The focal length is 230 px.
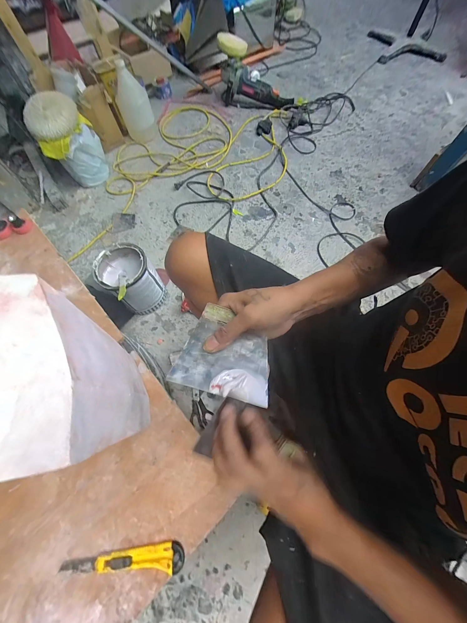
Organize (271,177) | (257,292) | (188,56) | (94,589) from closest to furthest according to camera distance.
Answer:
(257,292), (94,589), (271,177), (188,56)

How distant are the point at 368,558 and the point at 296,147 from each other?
1390 mm

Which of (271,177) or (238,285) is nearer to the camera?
(238,285)

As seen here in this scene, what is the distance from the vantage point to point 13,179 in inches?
36.27

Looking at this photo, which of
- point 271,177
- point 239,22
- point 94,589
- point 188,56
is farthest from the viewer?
point 188,56

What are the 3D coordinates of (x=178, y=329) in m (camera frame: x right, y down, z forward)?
(-0.198, 0.065, 0.817)

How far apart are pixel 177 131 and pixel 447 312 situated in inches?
56.58

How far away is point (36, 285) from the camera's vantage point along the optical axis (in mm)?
167

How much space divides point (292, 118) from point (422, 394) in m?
1.43

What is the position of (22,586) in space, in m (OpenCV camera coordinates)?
(-0.348, 0.454, 0.375)

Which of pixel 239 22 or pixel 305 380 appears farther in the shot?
pixel 239 22

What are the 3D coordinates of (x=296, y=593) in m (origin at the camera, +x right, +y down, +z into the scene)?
(0.078, 0.352, 0.284)

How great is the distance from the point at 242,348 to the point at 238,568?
675 mm

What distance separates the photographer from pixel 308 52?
5.003ft

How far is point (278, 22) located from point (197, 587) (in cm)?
245.3

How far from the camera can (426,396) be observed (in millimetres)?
232

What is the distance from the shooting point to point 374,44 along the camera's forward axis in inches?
63.87

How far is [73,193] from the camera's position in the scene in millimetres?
1079

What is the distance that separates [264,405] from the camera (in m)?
0.25

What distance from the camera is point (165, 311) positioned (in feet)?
2.76

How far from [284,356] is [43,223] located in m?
1.21

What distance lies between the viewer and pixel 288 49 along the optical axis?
1.48 meters
